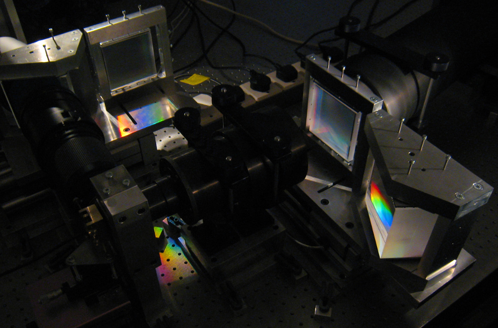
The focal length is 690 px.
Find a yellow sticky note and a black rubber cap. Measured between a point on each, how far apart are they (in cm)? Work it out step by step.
Yellow sticky note: at (195, 79), depth ~ 171.4 cm
Black rubber cap: at (226, 95), depth ~ 116.3 cm
Difference across the image ~ 13.4 cm
Depth difference = 171.4 - 116.3 = 55.1 cm
Straight-line distance = sqrt(difference across the image**2 + depth difference**2) = sqrt(13.4**2 + 55.1**2) = 56.7 cm
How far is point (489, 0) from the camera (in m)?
1.49
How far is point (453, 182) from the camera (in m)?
1.04
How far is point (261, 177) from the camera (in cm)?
113.6
